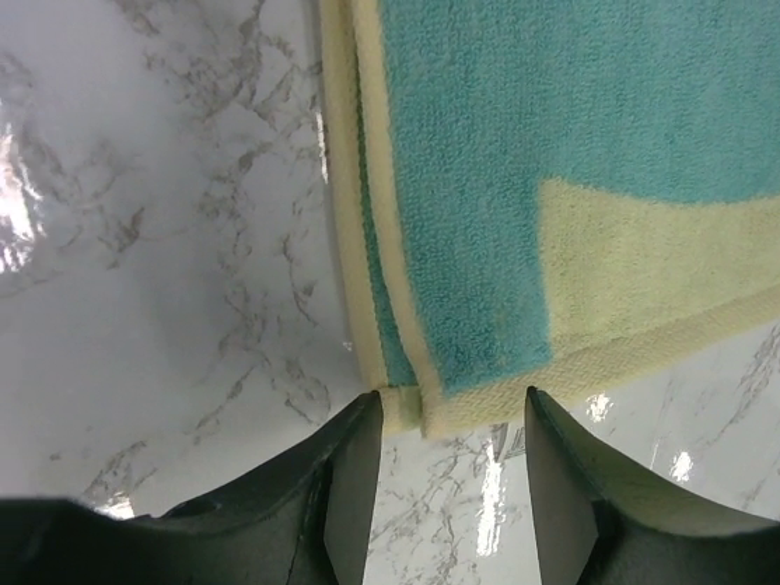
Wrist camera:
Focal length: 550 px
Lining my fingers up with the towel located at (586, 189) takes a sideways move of 3.8cm right.
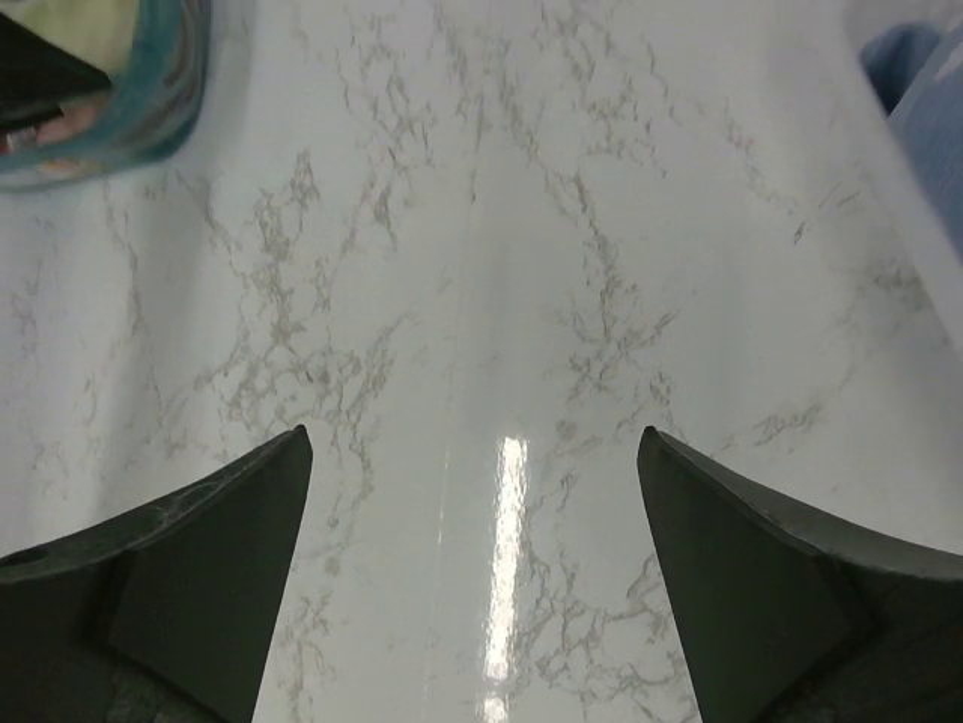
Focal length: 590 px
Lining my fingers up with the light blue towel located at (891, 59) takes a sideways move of 18.6cm right.
